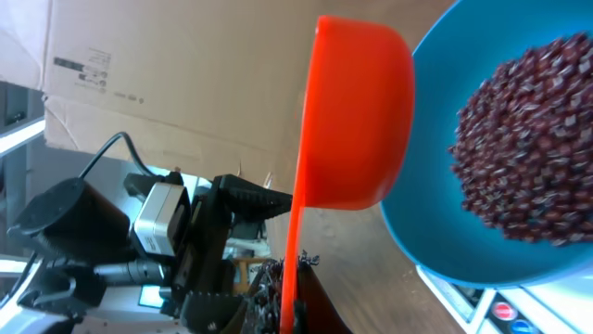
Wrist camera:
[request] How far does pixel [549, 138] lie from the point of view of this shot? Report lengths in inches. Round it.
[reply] The camera is 6 inches from pixel [549, 138].
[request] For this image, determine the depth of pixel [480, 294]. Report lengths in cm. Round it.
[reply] Estimated at 22 centimetres.
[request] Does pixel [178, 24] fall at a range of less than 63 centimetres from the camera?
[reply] No
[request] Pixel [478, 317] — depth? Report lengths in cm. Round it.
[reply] Looks like 21 centimetres.
